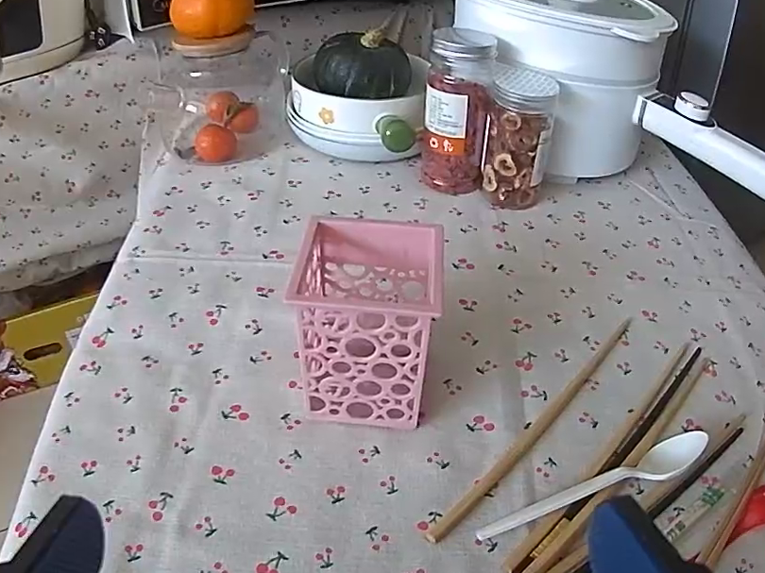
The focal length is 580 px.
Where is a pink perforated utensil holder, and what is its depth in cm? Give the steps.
Position in the image: (366, 283)
Opposite edges: (354, 423), (369, 221)
Span in the image = √((369 − 354)² + (423 − 221)²) = 203 px
Physical span ≈ 11.9 cm
Depth = focal length × physical span ÷ span in the image = 580 × 11.9 ÷ 203 = 34.0 cm
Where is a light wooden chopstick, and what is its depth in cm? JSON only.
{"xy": [535, 431], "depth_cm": 33.6}
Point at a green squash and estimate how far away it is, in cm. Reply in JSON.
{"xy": [356, 65], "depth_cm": 51.4}
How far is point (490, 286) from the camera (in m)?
0.436
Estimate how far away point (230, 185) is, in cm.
53.1
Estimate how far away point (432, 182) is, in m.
0.529
